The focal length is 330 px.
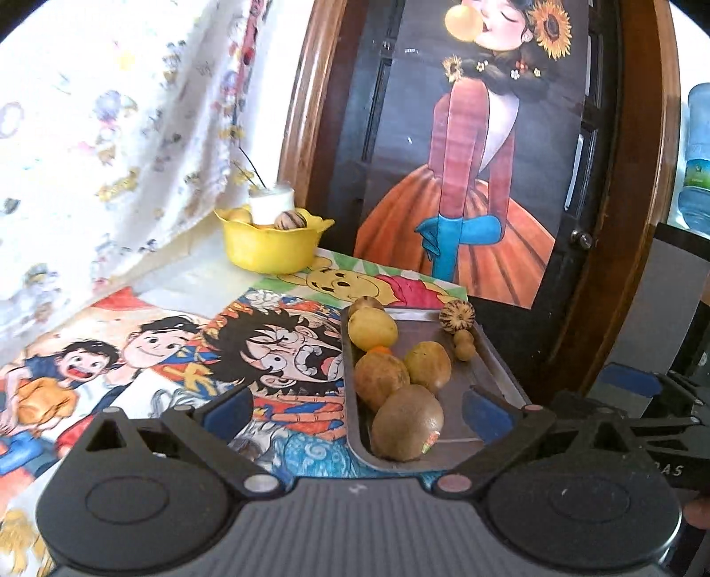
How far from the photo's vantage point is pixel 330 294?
0.556 metres

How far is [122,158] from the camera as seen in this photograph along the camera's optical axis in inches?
10.57

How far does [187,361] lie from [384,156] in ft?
2.458

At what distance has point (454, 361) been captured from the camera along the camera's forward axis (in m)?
0.412

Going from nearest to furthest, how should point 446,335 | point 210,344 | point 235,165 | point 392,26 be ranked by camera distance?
point 210,344 → point 446,335 → point 235,165 → point 392,26

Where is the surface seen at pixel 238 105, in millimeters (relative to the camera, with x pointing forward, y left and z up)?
(527, 234, 397)

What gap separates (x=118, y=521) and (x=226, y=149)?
599 mm

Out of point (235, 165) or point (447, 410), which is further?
point (235, 165)

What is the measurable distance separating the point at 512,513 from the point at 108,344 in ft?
1.329

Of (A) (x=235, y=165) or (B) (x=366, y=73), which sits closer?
(A) (x=235, y=165)

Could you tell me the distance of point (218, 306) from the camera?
1.432 ft

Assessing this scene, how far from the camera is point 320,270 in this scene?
2.141 ft

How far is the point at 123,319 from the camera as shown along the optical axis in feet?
1.151

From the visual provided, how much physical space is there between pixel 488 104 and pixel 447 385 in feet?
2.624

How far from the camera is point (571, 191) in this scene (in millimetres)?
805

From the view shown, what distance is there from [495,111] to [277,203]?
68.0cm

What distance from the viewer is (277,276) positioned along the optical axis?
0.586 meters

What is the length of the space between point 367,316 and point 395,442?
17.8cm

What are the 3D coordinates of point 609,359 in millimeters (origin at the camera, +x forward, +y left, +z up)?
(659, -654, -135)

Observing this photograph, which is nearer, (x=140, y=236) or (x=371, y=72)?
(x=140, y=236)

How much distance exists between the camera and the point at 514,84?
0.702m

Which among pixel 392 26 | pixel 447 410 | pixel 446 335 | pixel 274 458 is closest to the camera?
pixel 274 458

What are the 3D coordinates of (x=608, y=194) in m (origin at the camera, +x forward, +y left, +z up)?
(0.751, -0.774, 0.348)
